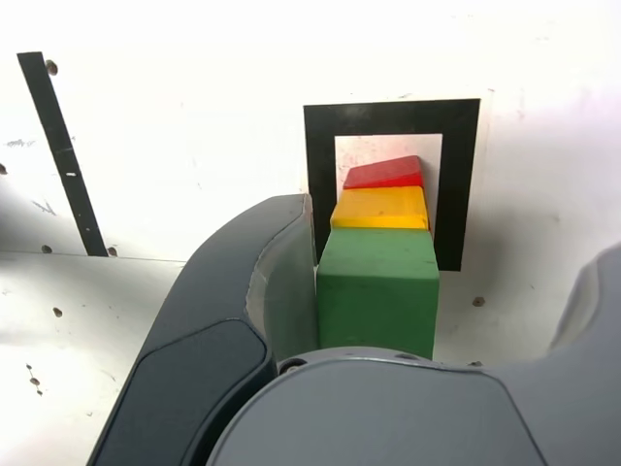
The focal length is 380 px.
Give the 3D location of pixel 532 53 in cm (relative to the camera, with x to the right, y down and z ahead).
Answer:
(11.3, -9.0, 18.9)

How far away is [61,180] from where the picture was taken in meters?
0.283

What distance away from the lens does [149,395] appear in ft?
0.207

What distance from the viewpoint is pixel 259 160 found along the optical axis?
0.243 meters

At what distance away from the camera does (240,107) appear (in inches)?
9.11

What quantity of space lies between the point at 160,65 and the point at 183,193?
8.3cm

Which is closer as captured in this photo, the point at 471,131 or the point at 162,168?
the point at 471,131

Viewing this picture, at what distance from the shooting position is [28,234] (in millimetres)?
313

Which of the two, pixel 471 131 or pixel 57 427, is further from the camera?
pixel 57 427

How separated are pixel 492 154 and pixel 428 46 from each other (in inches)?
2.73

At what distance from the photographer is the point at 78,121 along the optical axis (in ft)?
0.852

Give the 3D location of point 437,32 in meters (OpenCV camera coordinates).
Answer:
(0.067, -0.104, 0.194)

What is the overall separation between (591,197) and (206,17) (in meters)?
0.240

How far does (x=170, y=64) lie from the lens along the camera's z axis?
0.754 ft

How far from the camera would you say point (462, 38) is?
19.2 centimetres

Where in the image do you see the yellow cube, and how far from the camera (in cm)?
(381, 208), 17.4 cm

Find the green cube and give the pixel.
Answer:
(379,291)

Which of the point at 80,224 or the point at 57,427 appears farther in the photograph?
the point at 57,427

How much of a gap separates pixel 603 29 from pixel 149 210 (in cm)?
28.6
